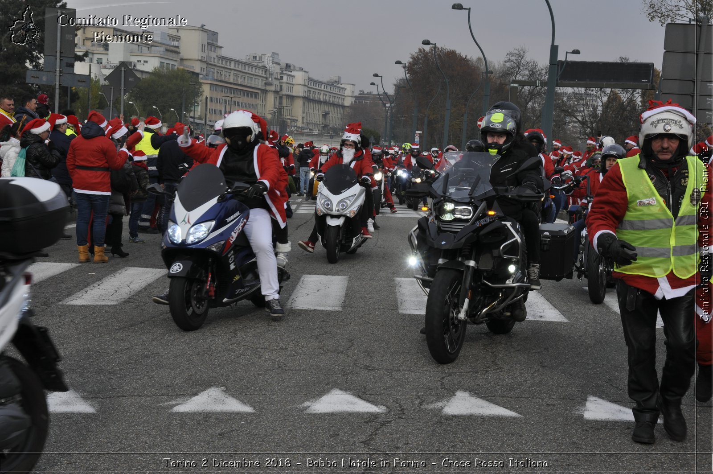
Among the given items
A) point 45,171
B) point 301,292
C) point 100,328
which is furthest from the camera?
point 45,171

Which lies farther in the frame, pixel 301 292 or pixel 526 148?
pixel 301 292

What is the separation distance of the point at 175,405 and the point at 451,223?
2392 mm

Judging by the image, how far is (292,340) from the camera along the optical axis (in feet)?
23.4

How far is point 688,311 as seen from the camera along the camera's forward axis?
487 centimetres

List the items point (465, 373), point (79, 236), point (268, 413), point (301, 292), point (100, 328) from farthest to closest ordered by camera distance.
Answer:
point (79, 236)
point (301, 292)
point (100, 328)
point (465, 373)
point (268, 413)

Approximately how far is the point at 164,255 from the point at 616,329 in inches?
164

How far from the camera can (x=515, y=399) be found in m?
5.60

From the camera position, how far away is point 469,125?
76188 mm

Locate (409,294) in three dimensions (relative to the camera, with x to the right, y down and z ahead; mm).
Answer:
(583, 635, 9867)

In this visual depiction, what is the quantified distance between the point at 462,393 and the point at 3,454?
9.73ft

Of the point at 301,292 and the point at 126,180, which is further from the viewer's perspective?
the point at 126,180

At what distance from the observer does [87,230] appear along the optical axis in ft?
37.8

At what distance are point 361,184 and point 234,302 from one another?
5.79m

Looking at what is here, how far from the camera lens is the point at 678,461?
4.58 m

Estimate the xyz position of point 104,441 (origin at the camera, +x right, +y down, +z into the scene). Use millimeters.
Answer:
(-1266, 1025, 4488)

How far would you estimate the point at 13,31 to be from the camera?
30.9 metres

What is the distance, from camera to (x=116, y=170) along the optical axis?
39.1 feet

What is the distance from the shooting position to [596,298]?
9.83 metres

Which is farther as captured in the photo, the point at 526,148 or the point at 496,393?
the point at 526,148

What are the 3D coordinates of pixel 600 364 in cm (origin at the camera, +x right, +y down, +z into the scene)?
(184, 96, 673)

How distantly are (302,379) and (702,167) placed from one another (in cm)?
280

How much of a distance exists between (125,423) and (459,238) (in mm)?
2648
